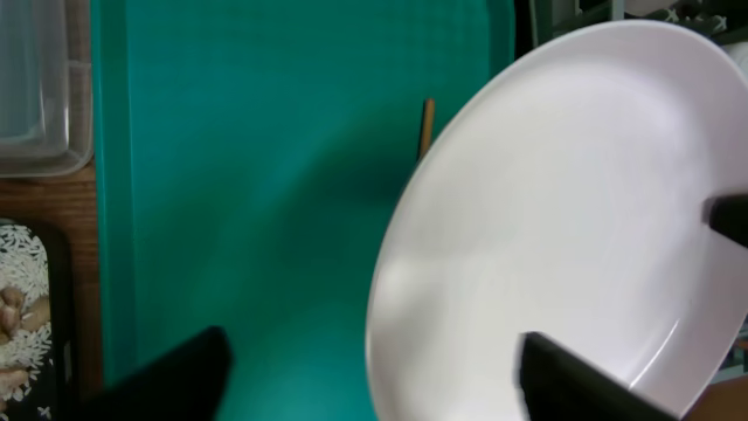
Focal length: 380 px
For alignment with the plate at (552, 240), how should the TCP move sideways and vertically in the tool frame in meters?
0.067 metres to the right / 0.001 metres up
What distance along the pointing axis separates the jaws from the plate at (552, 240) in meters?
0.051 metres
